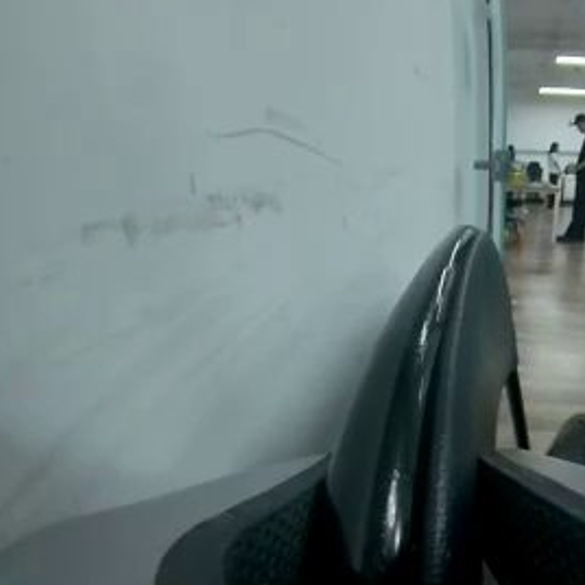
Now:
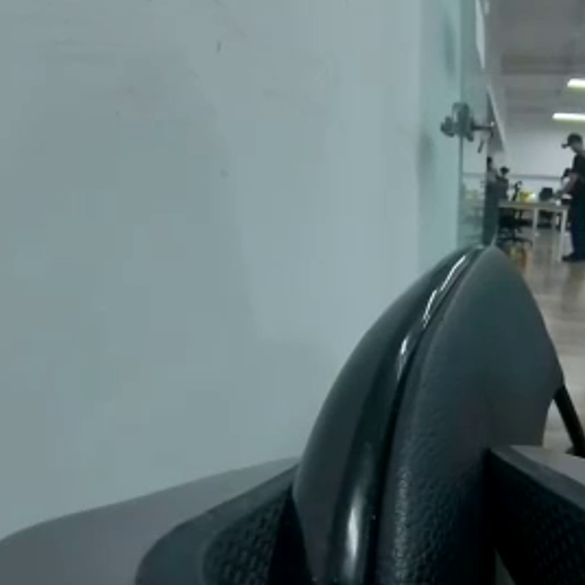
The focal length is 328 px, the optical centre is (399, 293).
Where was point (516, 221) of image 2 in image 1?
[511, 203]
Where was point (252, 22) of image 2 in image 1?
[362, 169]
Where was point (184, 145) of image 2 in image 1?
[335, 360]
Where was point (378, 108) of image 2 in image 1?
[433, 177]
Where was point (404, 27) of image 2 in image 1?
[444, 69]
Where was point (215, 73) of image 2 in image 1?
[345, 260]
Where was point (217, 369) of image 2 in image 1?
hidden
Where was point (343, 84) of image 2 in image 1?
[417, 177]
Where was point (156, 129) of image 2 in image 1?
[316, 368]
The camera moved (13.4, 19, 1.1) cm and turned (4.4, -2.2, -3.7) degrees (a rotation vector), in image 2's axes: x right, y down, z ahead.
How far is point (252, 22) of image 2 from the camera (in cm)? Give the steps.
Same point in image 1: (362, 169)
Lens distortion: too large to triangulate
Depth ≈ 26.1 cm
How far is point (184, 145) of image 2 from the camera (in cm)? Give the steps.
Same point in image 1: (335, 360)
Lens distortion: too large to triangulate
Depth ≈ 23.0 cm
